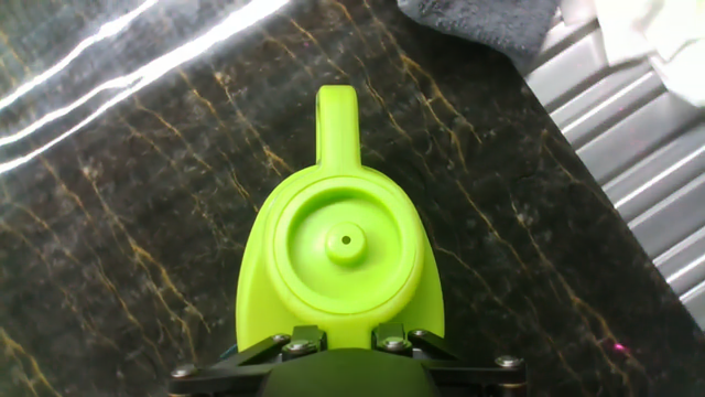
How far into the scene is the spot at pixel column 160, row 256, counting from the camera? 45.0 cm
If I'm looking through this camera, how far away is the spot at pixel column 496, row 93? 43.8 cm
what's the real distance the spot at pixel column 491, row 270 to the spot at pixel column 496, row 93 15.6 cm
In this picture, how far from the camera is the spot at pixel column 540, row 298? 43.9 cm
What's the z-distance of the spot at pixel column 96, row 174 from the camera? 45.2 cm
